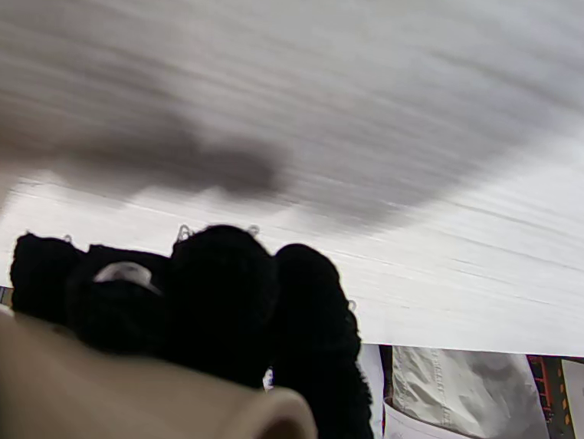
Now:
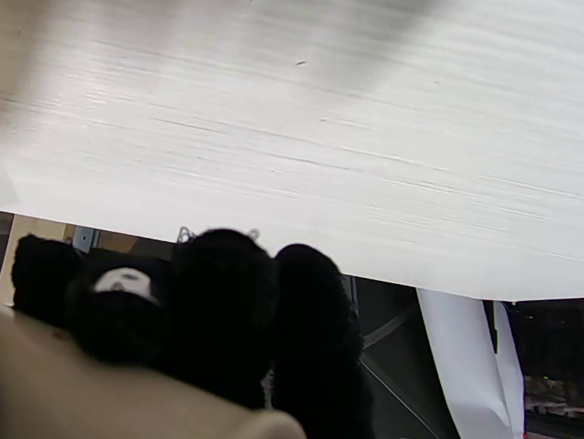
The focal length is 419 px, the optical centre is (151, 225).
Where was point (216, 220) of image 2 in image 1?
hidden
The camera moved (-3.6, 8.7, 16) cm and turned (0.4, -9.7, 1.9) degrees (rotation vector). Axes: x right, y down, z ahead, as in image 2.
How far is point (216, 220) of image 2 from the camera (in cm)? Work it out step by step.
In image 1: hidden, so can't triangulate
Estimated depth ~ 32.3 cm
